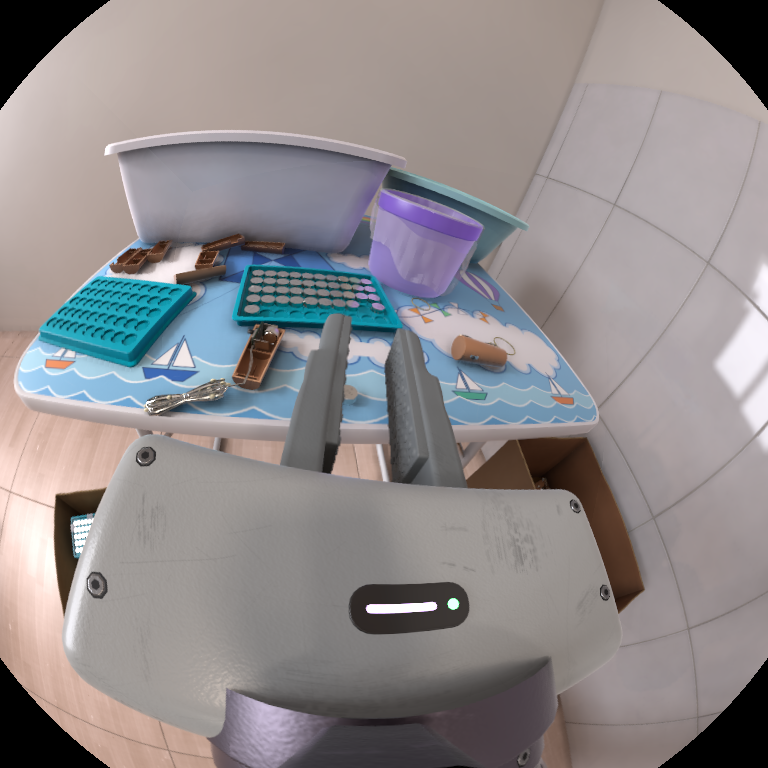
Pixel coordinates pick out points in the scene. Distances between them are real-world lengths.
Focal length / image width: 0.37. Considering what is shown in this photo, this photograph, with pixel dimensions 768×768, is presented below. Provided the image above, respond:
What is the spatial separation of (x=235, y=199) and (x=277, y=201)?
0.05 m

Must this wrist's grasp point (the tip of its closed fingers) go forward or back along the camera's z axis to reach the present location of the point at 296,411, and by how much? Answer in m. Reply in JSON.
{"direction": "back", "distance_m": 0.071}

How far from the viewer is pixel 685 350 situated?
338mm

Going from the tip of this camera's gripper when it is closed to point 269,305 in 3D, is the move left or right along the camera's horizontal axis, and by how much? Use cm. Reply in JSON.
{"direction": "left", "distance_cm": 8.2}

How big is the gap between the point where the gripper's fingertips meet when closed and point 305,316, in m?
0.09

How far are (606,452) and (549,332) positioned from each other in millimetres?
375

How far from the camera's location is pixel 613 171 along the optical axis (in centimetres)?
42.7

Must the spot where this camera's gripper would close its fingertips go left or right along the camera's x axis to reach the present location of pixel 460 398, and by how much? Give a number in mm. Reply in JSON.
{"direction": "right", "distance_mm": 63}

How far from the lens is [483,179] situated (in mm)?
722

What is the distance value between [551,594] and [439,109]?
0.98 m

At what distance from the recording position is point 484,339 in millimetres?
278

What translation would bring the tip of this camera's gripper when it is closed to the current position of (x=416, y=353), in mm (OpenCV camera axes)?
(21, 17, -30)

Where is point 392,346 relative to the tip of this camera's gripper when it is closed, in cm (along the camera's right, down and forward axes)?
(1.1, 1.2, -1.5)

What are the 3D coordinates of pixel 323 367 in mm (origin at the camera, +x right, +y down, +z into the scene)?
(-19, -5, 89)

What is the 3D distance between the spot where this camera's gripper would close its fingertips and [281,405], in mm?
65

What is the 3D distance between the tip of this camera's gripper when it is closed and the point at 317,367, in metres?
0.06

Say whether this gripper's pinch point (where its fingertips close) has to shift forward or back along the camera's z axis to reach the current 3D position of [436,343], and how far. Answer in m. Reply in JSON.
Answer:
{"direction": "forward", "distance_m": 0.100}

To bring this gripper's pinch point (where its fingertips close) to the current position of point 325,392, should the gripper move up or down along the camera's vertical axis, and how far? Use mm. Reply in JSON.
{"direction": "down", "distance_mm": 32}

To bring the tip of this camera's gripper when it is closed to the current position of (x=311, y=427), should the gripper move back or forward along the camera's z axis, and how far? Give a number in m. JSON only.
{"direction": "back", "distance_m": 0.074}

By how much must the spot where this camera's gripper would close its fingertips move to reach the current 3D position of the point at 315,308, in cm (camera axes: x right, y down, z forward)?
(-4.8, -3.2, 7.7)
